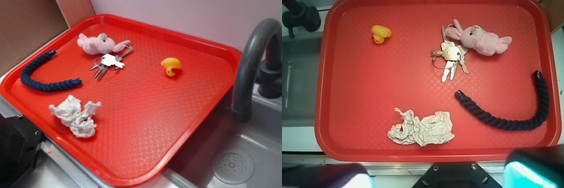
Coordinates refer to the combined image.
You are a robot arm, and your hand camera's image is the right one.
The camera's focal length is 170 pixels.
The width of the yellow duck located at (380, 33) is 3.0 centimeters.
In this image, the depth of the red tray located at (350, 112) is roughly 28.7 centimeters.
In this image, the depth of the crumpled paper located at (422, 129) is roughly 26.0 centimeters.
